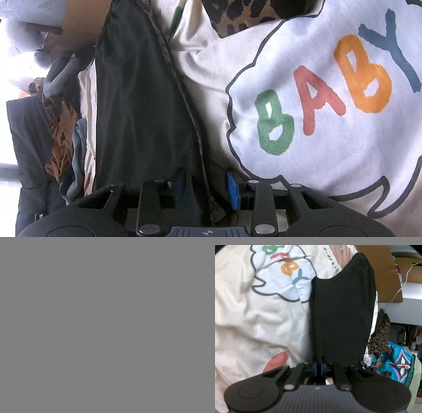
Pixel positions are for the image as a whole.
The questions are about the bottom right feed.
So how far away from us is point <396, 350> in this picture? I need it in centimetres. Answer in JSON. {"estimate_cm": 68.7}
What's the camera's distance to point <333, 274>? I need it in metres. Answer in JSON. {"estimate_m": 0.210}
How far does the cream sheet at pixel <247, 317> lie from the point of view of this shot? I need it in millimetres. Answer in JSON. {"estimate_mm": 104}
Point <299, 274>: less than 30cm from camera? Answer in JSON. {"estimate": true}
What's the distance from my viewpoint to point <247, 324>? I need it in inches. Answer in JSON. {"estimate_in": 4.2}
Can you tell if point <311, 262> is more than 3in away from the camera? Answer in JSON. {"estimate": true}
